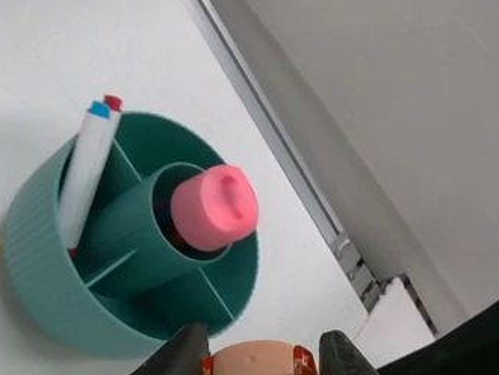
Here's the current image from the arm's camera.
the white pen at [92, 145] distance from viewpoint (centimeters)	32.7
farther of the pink eraser at [213, 206] and the teal cup at [129, 295]	teal cup
the pink eraser at [213, 206] width (centimeters)	4.8
